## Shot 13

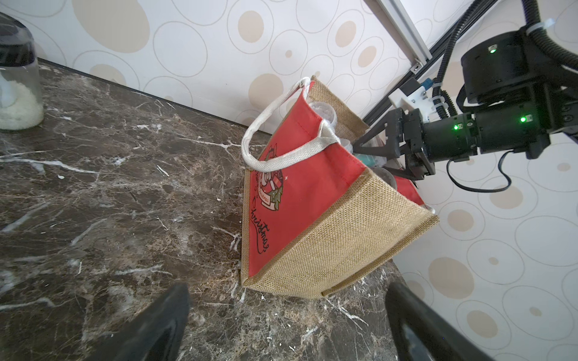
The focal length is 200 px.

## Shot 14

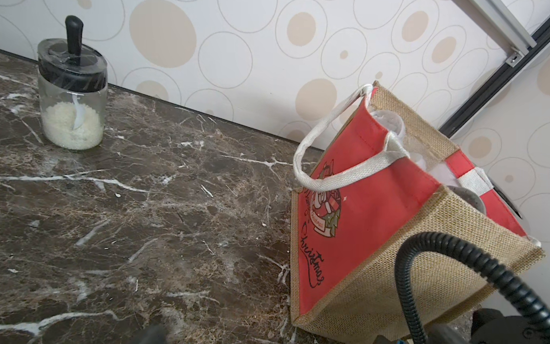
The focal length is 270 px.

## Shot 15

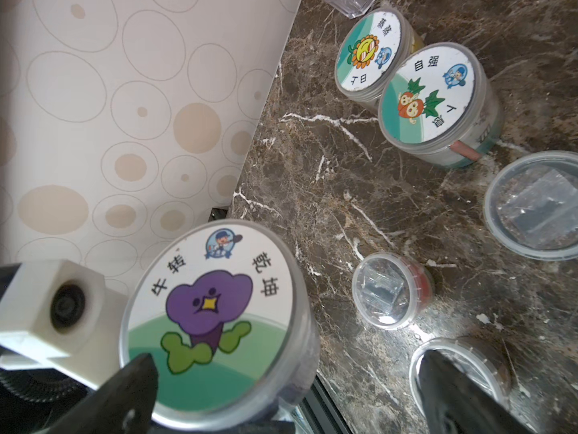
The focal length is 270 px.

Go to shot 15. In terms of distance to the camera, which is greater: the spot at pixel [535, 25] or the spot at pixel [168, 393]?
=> For the spot at pixel [535, 25] versus the spot at pixel [168, 393], the deeper object is the spot at pixel [535, 25].
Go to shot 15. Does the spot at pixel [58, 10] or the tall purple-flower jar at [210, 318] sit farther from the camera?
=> Seen from the camera, of the spot at pixel [58, 10] and the tall purple-flower jar at [210, 318] the further one is the spot at pixel [58, 10].
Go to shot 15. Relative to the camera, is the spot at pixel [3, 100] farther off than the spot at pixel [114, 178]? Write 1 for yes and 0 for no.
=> 0
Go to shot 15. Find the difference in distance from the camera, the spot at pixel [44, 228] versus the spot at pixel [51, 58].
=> The spot at pixel [44, 228] is more remote from the camera than the spot at pixel [51, 58] by 11.2 cm.
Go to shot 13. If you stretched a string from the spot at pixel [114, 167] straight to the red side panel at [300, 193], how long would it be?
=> Straight-line distance, the spot at pixel [114, 167] to the red side panel at [300, 193]: 28.1 cm.
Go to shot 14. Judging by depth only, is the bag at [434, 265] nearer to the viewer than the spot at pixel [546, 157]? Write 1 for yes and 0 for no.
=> 1
